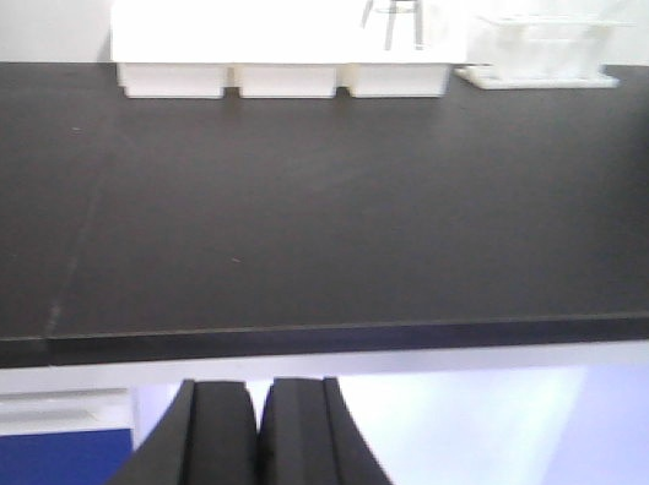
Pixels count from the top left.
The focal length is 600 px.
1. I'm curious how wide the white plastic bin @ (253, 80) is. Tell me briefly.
Something like 4.5 cm.
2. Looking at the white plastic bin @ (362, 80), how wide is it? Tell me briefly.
About 4.4 cm across.
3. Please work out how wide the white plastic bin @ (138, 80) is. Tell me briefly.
4.4 cm wide.
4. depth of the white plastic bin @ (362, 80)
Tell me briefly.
Estimated at 84.7 cm.
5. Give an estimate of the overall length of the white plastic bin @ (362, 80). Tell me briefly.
14.0 cm end to end.
